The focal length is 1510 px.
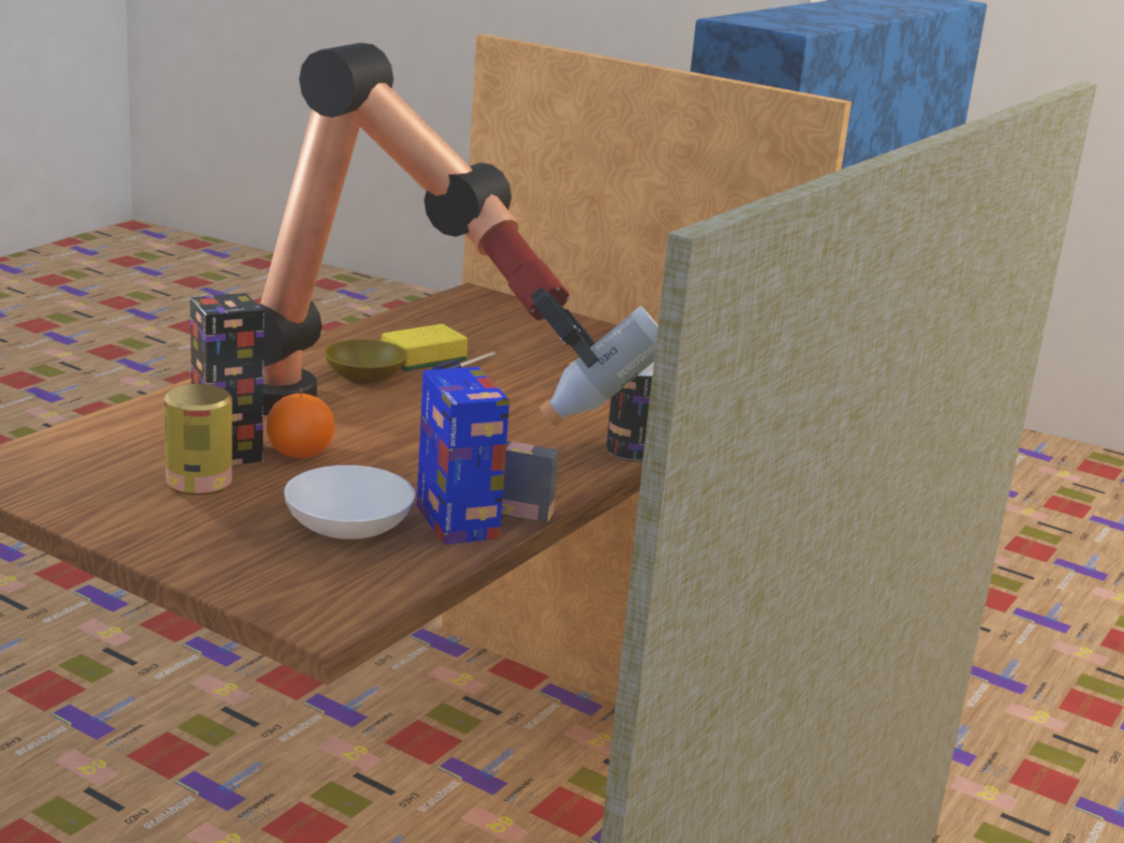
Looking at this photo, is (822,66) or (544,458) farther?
(822,66)

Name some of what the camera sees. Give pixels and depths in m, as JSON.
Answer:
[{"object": "bowl", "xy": [365, 359], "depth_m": 2.130}]

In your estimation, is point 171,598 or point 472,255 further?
point 472,255

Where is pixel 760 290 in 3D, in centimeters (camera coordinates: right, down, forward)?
(15.6, -10.3, 119.1)

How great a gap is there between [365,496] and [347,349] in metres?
0.454

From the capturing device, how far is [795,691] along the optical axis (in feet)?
5.097

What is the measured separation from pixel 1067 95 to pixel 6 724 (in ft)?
6.033

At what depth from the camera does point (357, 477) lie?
67.94 inches

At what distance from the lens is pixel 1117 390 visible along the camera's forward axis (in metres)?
3.861

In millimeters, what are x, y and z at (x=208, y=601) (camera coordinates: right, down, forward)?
(-351, 179, 1499)

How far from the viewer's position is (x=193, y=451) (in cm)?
169.0

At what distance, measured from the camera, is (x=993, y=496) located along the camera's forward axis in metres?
2.057

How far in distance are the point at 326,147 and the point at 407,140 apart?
9.7cm

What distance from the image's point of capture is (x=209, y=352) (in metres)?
1.727

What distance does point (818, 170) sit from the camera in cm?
213.3

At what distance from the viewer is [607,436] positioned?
1.916 metres

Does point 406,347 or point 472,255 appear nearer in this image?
point 406,347

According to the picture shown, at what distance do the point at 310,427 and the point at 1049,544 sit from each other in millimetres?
2101
